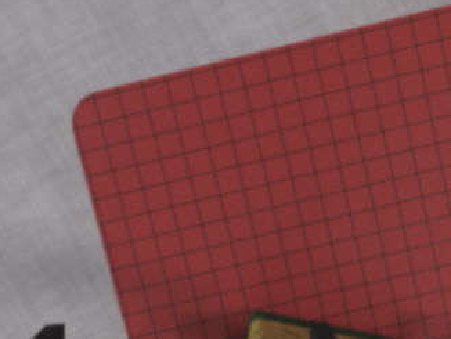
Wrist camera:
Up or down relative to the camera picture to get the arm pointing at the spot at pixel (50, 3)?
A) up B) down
A)

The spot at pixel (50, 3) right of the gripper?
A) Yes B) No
B)

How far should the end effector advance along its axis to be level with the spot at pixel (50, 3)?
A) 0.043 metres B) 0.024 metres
B)

